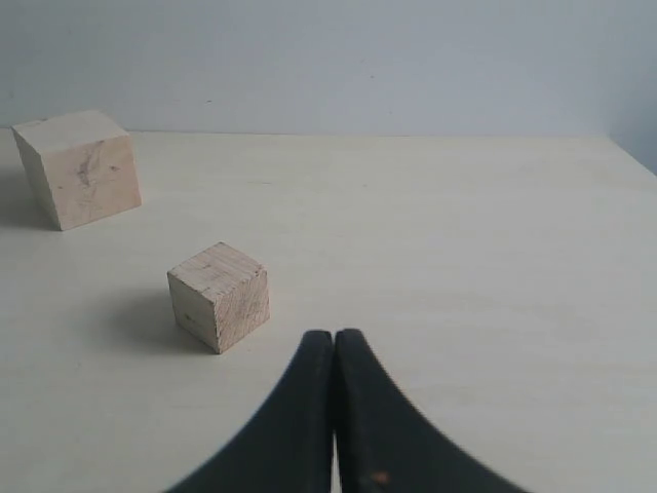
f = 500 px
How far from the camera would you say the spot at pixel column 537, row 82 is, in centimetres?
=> 66.7 cm.
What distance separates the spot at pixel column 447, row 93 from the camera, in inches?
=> 26.3 in.
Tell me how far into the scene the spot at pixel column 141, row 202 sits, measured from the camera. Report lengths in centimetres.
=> 52.0 cm.
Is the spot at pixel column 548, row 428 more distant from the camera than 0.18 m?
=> Yes.
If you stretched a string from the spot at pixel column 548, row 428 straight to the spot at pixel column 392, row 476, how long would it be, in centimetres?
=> 30.0 cm.
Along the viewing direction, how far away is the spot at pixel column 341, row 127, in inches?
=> 27.1 in.
